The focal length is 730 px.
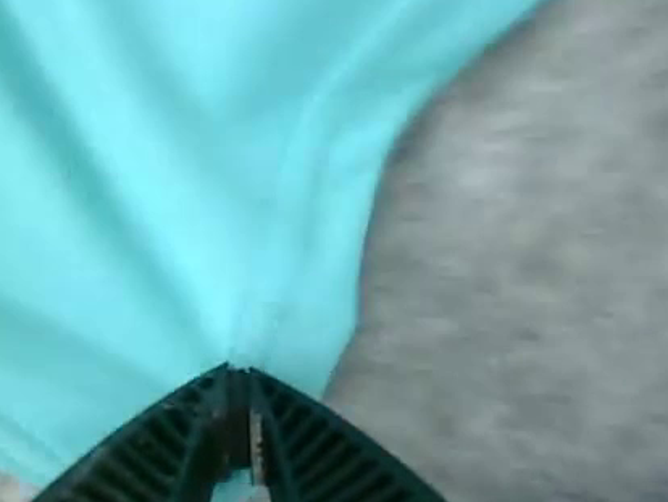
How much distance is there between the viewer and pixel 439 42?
0.139m

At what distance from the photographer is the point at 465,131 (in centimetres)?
14.8

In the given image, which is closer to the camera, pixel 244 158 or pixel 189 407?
pixel 189 407

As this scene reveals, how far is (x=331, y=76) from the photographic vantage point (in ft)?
0.453

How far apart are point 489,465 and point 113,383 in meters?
0.089

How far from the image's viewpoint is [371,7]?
13.5cm

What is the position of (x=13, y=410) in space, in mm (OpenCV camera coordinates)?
(-63, 32, 141)

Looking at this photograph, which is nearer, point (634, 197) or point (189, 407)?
point (189, 407)

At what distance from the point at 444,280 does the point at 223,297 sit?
0.157ft

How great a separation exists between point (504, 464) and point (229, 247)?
86 mm

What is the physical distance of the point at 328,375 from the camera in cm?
15.3

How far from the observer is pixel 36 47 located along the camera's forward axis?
12.9 centimetres

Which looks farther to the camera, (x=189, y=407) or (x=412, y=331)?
(x=412, y=331)

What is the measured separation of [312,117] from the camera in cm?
13.9

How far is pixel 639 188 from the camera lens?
0.516ft

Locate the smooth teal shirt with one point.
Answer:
(63, 141)

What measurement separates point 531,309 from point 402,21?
6.7 centimetres

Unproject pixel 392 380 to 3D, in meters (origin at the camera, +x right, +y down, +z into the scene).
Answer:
(0.013, 0.029, 0.162)
